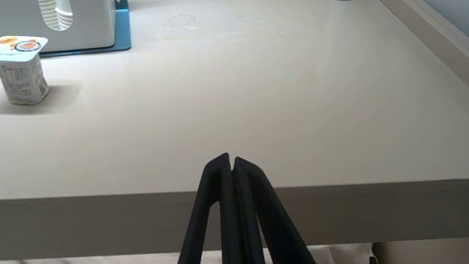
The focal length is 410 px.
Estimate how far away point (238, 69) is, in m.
0.546
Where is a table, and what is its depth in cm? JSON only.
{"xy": [196, 138], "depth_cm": 43.6}
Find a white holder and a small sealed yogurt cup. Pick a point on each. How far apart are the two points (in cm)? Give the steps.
White holder: at (0, 11), depth: about 53.7 cm
Small sealed yogurt cup: at (20, 71), depth: about 46.0 cm
Offset in the image plane: about 11.7 cm
Depth offset = 53.7 - 46.0 = 7.7 cm
Distance = sqrt(offset in the image plane^2 + depth offset^2) = sqrt(11.7^2 + 7.7^2) = 14.0 cm
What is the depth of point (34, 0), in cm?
53.4
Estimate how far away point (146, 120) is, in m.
0.464
